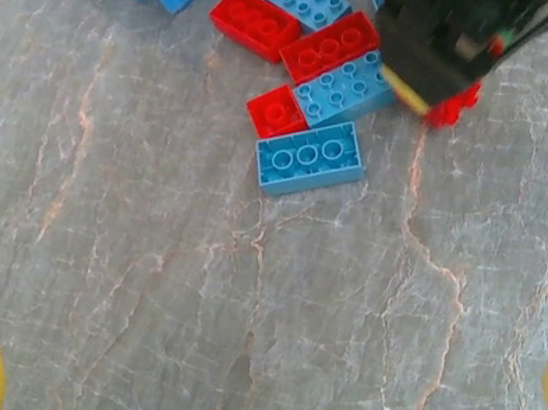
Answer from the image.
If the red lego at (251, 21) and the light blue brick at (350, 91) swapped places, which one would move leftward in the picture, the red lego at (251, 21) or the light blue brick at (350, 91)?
the light blue brick
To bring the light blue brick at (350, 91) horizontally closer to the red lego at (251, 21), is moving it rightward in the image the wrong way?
yes
